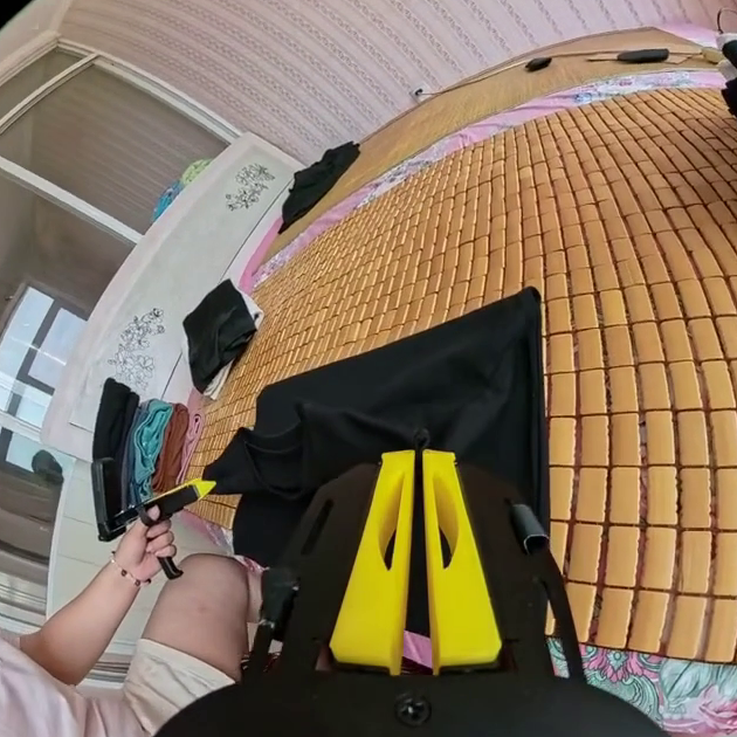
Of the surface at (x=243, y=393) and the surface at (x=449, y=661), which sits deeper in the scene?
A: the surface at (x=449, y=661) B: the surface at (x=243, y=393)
B
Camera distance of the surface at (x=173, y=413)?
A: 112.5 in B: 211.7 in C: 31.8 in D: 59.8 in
C
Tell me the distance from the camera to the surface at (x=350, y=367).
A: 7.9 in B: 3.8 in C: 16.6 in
C
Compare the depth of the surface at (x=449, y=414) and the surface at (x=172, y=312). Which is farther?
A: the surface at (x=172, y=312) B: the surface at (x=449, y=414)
A
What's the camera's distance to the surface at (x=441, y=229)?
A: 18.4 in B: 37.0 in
A
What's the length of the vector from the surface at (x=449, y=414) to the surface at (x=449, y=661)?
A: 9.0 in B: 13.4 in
A
